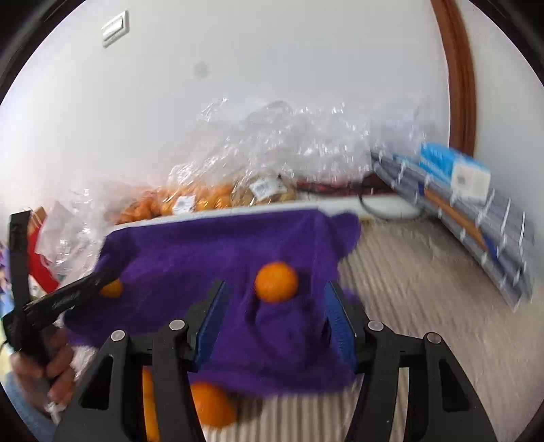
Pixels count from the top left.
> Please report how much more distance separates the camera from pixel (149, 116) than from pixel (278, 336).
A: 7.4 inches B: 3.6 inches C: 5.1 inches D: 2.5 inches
A
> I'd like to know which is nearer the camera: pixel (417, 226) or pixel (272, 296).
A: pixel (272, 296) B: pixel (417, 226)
A
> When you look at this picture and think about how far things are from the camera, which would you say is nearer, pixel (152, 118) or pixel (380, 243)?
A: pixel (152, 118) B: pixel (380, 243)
B
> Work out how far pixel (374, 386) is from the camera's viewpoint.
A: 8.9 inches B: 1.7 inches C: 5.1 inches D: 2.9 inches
B
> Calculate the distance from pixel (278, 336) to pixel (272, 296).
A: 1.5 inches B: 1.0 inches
A
